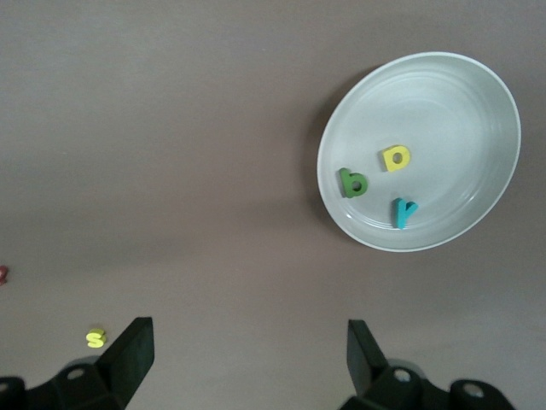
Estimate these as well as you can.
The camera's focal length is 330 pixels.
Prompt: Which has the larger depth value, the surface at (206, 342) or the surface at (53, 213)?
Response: The surface at (206, 342)

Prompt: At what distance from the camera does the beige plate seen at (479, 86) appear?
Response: 11.9 in

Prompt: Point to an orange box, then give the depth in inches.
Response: Orange box not visible

